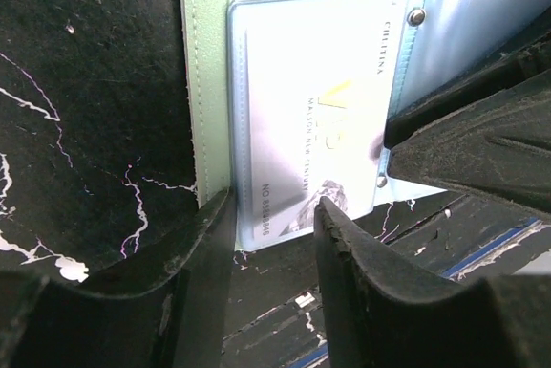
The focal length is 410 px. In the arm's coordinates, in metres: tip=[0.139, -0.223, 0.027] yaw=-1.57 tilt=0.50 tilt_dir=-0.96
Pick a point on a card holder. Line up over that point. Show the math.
Card holder: at (245, 10)
Going straight down, the gripper lands at: (265, 187)
Offset right in the picture: about -0.005 m
Offset up in the picture: about 0.066 m
Picture right, in the arm's axes = (cos(yaw), sin(yaw)) = (cos(-1.57), sin(-1.57)) = (0.001, -1.000)
Picture up, in the arm's axes = (-sin(yaw), cos(yaw)) = (1.000, 0.001)
Move = offset right * picture right + offset up * picture up = -0.005 * (0.001, -1.000) + 0.066 * (1.000, 0.001) = (0.066, 0.005) m
New position = tip + move = (0.139, -0.223) + (0.066, 0.005) = (0.205, -0.218) m
Distance to move = sqrt(0.066^2 + 0.005^2) = 0.066 m
Lined up already (within 0.02 m)? 0.066 >= 0.02, so no
